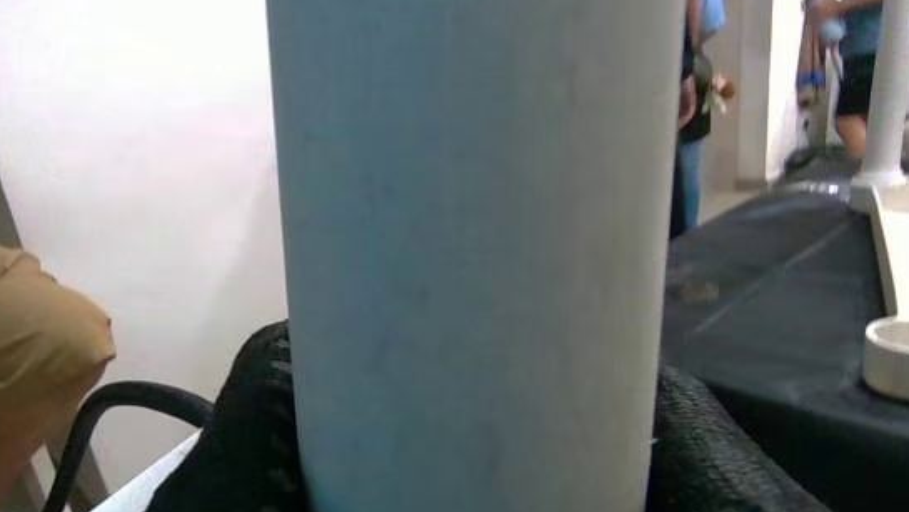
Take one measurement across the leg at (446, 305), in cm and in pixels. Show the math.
Real size ≈ 3.3 cm
Opposite edges: (289, 305), (661, 305)
Apparent size = 661 − 289 = 372 px
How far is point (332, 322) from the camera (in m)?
0.058
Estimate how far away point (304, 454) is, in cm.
6.4
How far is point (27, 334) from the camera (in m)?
0.916
